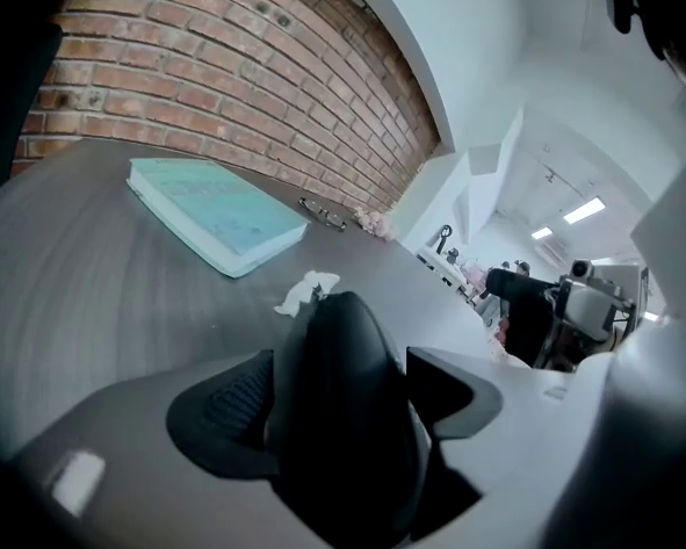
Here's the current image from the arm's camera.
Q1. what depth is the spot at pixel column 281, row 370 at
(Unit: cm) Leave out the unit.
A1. 12.2

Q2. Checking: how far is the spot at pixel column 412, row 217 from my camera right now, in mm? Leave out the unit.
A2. 1054

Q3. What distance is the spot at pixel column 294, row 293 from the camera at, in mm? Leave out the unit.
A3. 188

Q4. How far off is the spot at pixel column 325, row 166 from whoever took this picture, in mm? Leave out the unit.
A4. 614

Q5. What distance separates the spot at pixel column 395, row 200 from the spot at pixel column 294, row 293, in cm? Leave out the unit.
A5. 109.2

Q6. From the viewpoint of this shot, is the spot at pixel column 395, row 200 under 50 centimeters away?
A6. No.

